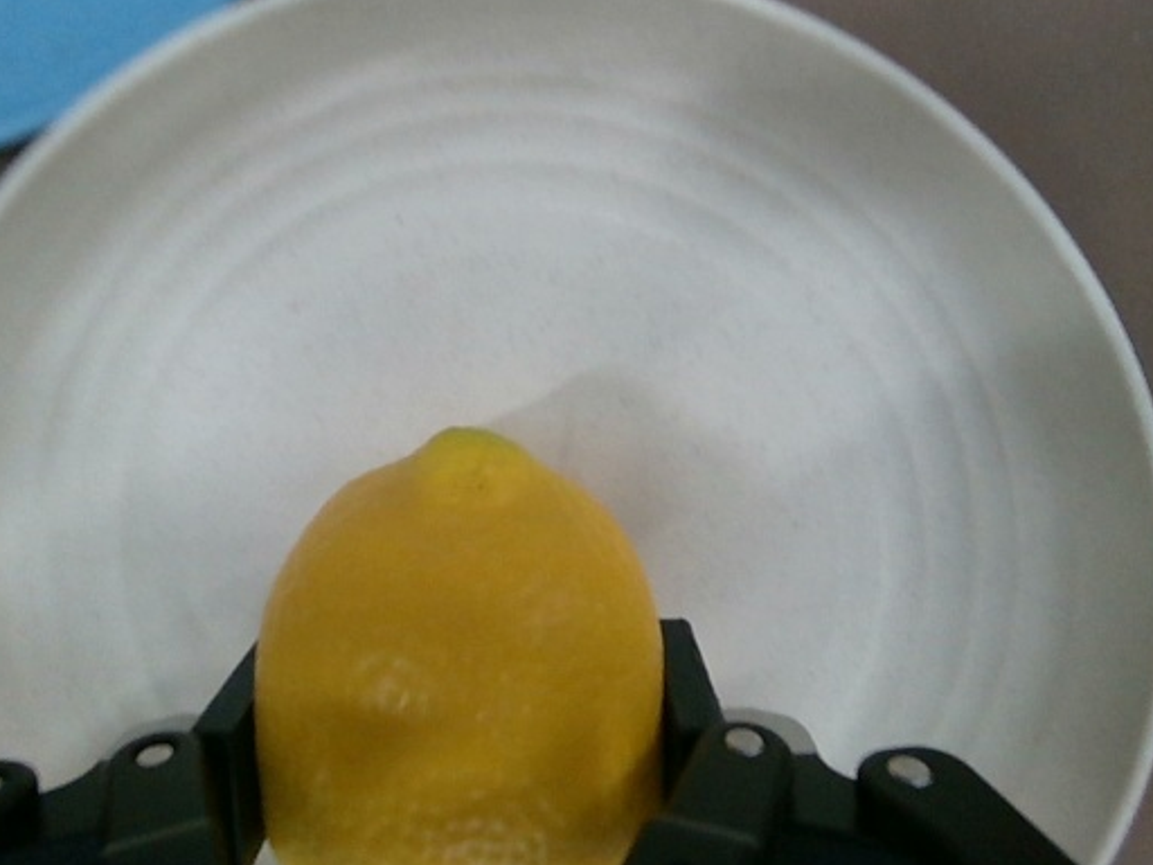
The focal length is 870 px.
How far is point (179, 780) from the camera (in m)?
0.106
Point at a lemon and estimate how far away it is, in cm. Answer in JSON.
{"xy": [462, 663], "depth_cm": 11.1}
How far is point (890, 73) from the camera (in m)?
0.128
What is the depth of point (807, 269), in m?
0.154
